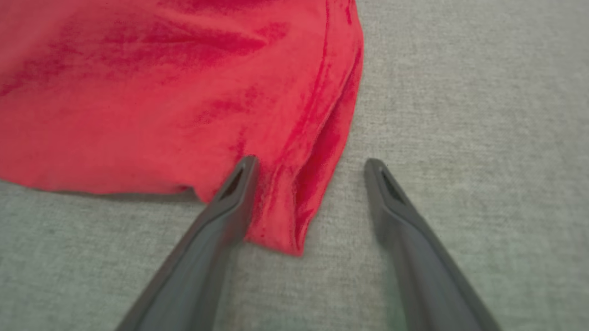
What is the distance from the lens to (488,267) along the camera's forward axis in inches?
3.21

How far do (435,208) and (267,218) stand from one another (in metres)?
0.059

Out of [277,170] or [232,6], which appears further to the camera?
[232,6]

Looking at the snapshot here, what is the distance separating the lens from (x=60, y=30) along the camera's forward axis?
0.121 m

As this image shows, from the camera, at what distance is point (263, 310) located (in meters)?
0.085

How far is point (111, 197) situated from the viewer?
0.109 metres

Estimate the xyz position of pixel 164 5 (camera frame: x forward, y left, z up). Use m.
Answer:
(0.131, 0.064, 0.079)

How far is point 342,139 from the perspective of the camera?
0.356ft

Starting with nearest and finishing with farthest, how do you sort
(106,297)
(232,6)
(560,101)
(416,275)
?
(416,275)
(106,297)
(560,101)
(232,6)

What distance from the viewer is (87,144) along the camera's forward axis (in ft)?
0.374

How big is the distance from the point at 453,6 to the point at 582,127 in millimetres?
106

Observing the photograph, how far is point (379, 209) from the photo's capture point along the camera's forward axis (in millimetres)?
85

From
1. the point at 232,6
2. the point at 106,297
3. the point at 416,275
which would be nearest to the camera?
the point at 416,275

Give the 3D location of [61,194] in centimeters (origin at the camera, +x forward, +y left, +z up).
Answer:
(11.0, 9.1, -1.1)

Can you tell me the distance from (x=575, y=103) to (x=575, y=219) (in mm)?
60

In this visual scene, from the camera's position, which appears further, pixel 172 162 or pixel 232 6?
pixel 232 6

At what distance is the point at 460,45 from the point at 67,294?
0.656 ft

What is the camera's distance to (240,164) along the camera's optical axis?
98mm

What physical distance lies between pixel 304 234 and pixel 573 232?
9.1cm

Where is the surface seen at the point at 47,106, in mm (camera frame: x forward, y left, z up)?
(124, 111, 26)

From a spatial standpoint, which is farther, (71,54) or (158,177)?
(71,54)

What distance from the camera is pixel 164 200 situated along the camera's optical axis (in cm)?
10.6

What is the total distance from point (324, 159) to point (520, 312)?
0.078m
